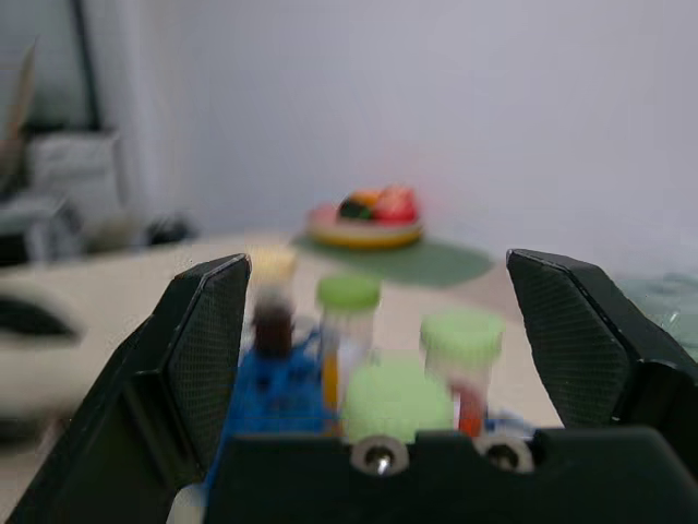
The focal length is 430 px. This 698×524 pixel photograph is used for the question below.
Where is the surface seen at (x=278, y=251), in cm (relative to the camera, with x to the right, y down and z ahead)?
(-4.2, -0.6, 27.5)

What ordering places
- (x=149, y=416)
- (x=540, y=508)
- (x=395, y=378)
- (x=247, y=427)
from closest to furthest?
1. (x=540, y=508)
2. (x=149, y=416)
3. (x=395, y=378)
4. (x=247, y=427)

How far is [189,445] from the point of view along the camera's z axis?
0.07 m

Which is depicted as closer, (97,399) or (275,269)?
(97,399)

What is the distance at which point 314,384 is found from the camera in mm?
260

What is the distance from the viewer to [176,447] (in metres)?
0.07

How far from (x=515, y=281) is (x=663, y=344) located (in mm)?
41

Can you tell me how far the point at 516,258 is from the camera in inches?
3.90

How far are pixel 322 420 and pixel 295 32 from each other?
2.744 ft

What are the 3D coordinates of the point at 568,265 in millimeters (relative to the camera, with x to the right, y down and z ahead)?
(42, 1, 80)

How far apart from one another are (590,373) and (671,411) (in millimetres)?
12

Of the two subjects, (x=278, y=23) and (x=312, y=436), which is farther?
(x=278, y=23)

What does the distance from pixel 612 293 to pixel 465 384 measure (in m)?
0.11

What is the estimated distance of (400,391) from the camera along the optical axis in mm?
124

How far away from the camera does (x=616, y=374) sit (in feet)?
0.21

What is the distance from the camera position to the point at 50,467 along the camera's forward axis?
5.2 cm

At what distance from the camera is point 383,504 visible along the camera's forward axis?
0.141ft

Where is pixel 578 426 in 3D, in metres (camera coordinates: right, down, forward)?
(0.040, 0.028, 0.073)

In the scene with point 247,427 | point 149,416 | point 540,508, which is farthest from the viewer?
point 247,427

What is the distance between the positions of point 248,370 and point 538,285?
0.723ft

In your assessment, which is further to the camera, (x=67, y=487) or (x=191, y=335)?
(x=191, y=335)

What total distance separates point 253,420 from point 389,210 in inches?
20.73

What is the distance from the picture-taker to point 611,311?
6.8cm
